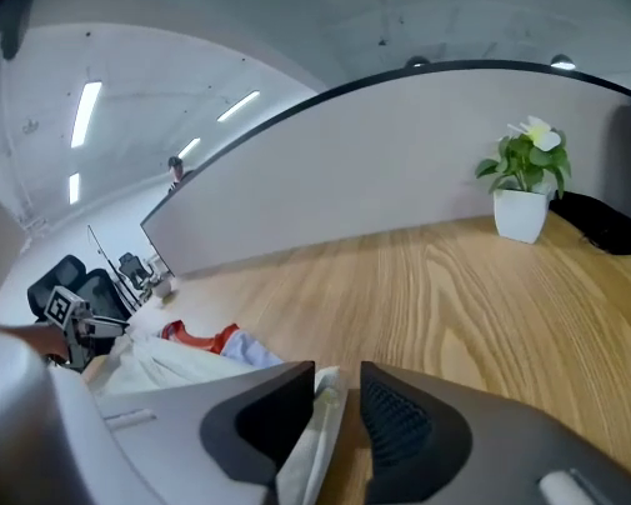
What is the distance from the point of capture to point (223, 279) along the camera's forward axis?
16.40 inches

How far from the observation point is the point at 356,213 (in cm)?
33.1

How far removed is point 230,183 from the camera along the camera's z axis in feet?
1.274

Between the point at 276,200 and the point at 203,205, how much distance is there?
21.9cm

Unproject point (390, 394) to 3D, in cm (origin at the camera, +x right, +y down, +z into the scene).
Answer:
(3.2, 6.2, 6.5)

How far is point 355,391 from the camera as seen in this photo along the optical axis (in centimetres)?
11.4

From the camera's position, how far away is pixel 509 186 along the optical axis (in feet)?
0.493

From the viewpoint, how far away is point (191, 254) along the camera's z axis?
22.48 inches

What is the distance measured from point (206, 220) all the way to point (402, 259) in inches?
18.62

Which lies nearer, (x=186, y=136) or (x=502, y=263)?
(x=502, y=263)

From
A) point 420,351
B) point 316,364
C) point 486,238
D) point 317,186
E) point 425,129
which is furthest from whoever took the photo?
point 317,186

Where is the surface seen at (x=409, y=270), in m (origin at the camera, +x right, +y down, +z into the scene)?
(0.109, 0.020, 0.203)

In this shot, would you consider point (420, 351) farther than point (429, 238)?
No

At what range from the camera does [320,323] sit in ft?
0.608

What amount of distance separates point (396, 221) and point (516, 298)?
226 millimetres

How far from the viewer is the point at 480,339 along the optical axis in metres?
0.099

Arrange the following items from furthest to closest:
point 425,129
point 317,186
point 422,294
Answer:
point 317,186
point 425,129
point 422,294

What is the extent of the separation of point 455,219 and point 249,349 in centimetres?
35.4

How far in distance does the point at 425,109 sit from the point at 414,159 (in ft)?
0.253

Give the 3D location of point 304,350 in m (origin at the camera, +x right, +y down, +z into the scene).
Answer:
(-0.012, 0.089, 0.160)

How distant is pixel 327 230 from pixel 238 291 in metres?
0.202

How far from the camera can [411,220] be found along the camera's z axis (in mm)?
300

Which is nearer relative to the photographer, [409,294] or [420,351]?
[420,351]
